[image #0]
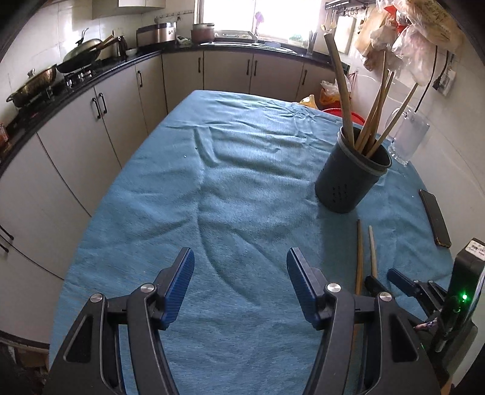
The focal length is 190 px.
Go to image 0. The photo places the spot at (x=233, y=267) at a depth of 7.4 in.
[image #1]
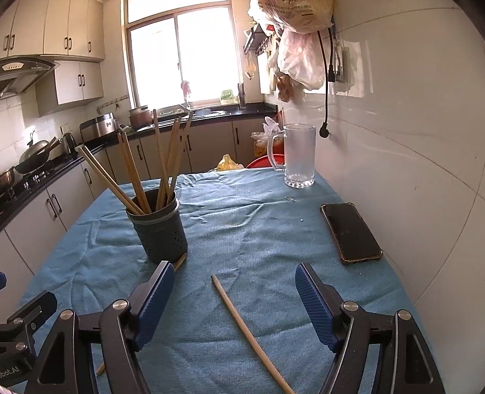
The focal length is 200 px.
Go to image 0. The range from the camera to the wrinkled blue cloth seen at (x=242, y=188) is 10.0 in.
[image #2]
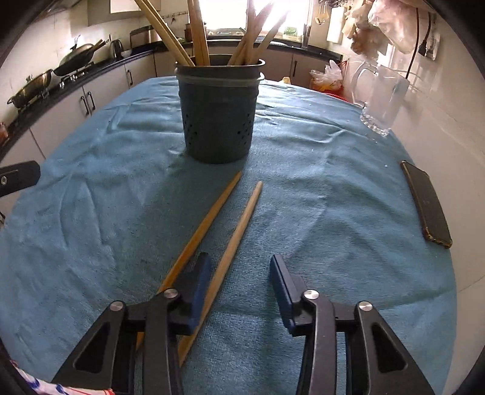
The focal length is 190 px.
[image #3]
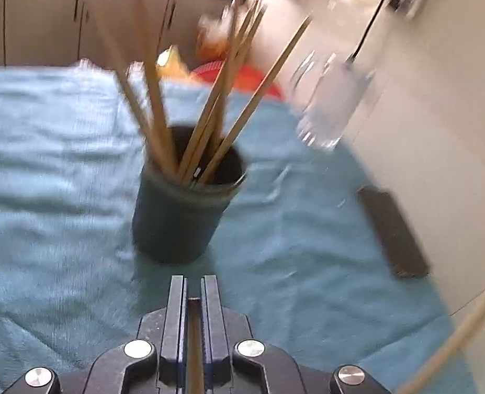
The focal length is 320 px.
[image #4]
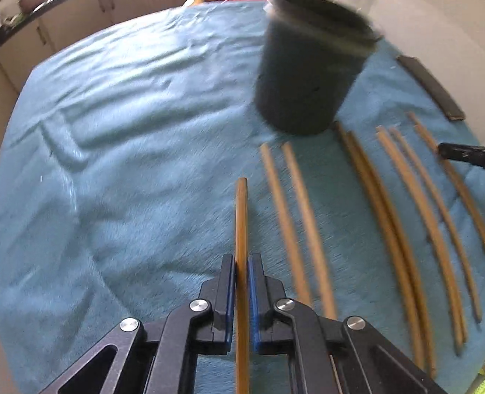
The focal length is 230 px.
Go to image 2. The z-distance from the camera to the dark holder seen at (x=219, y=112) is 5.5 in.
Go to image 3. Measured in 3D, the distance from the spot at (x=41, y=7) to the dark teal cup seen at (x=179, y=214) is 54.1 in.
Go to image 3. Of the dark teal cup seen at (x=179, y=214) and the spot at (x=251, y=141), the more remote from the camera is the spot at (x=251, y=141).
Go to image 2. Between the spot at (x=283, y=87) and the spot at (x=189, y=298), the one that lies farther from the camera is the spot at (x=283, y=87).
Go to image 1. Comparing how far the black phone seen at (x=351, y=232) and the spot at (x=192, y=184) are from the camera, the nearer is the black phone seen at (x=351, y=232).
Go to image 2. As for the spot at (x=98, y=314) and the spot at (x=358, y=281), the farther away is the spot at (x=358, y=281).
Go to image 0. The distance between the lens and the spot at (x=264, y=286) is 7.0 in.
